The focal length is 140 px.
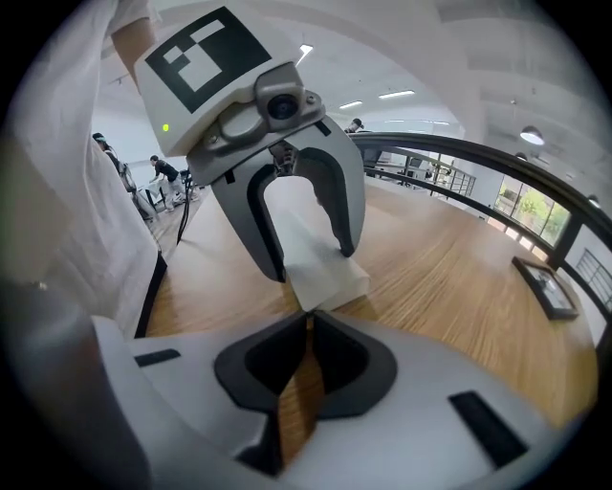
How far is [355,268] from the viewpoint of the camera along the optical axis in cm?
12.2

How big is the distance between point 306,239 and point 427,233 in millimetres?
235

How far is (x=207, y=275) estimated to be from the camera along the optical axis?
0.15m

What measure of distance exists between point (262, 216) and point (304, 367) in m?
0.12

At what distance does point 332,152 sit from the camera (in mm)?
113

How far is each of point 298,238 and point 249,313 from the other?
0.10 metres

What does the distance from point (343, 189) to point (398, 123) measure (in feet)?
19.35

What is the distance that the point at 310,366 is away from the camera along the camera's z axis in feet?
0.27

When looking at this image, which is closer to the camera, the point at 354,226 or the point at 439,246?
the point at 354,226

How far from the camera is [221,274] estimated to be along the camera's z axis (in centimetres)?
15.7

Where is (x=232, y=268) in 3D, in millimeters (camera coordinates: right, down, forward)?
(-96, 35, 167)

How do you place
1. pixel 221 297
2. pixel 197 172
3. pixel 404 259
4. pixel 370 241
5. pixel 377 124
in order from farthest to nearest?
pixel 377 124 > pixel 370 241 > pixel 404 259 > pixel 221 297 > pixel 197 172

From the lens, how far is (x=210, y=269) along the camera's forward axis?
16.3 cm

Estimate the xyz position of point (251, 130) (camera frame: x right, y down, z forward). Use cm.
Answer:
(-4.4, -8.3, 9.0)

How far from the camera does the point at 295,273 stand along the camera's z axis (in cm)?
13.2

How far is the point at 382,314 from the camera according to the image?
11.1 cm

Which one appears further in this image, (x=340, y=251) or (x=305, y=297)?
(x=340, y=251)

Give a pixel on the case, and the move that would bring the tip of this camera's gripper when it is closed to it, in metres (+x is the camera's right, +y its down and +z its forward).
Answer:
(329, 278), offset (0.024, -0.021, 0.011)
